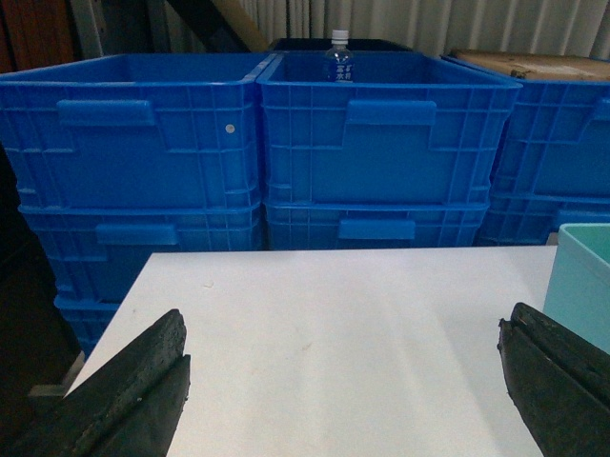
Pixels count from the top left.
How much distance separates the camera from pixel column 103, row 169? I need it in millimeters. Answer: ~468 millimeters.
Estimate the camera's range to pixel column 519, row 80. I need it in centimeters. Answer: ~48.8 centimeters.
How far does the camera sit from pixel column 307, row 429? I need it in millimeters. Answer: ~298 millimeters.
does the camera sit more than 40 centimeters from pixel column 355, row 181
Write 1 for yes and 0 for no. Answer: 1
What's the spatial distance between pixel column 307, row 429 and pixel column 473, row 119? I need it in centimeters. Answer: ~39.5 centimeters.
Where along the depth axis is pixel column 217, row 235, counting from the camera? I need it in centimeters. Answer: ~52.0 centimeters.
